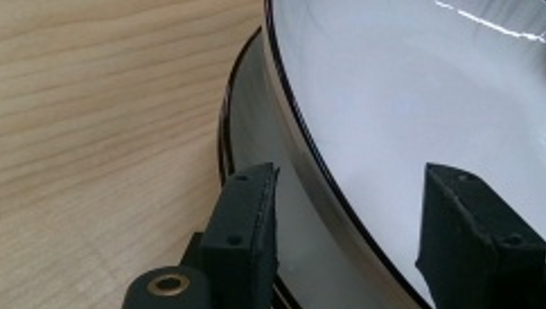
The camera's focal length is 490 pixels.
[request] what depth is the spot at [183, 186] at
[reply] 171 millimetres
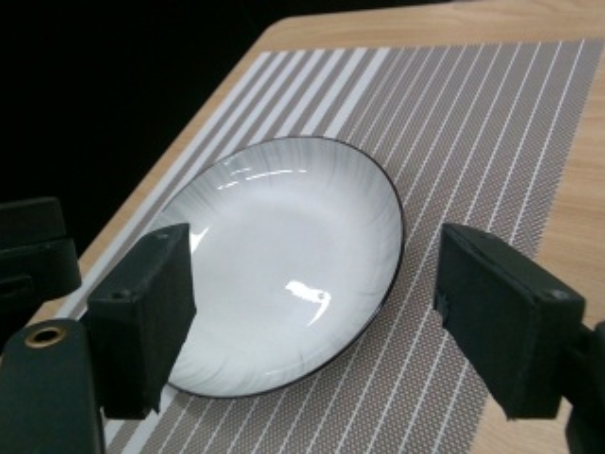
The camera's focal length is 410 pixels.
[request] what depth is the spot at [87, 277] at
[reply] 331 millimetres
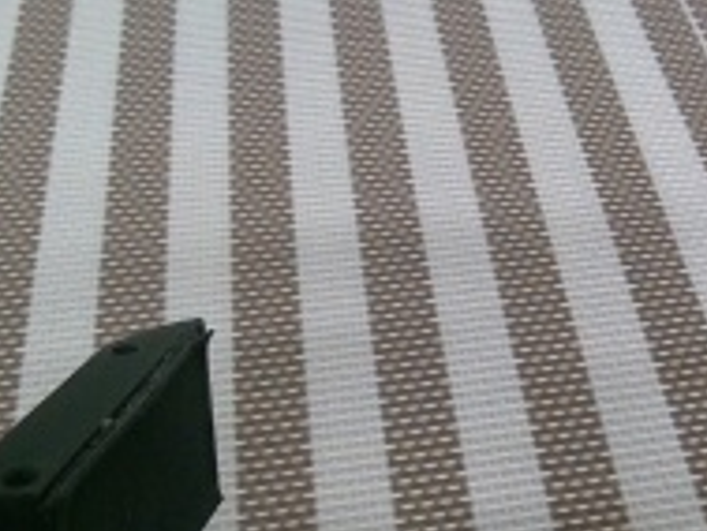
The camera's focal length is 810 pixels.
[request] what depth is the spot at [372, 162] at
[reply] 159 millimetres
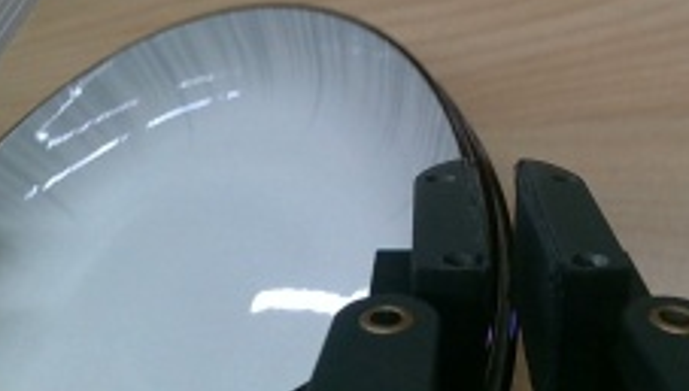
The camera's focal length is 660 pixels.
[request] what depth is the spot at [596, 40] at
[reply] 187 millimetres
